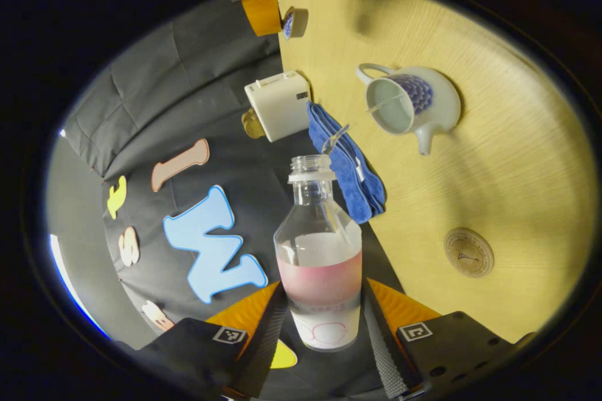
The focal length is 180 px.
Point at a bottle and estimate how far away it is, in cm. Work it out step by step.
Pixel: (319, 233)
Endpoints: (276, 253), (361, 253)
Size in the image = 361 - 276 = 85 px
Physical size ≈ 5.2 cm
Distance = focal length * physical size / size in the image = 180 * 5.2 / 85 = 11.0 cm
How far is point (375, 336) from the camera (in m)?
0.07
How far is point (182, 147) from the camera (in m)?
0.56
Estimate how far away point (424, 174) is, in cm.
24.0
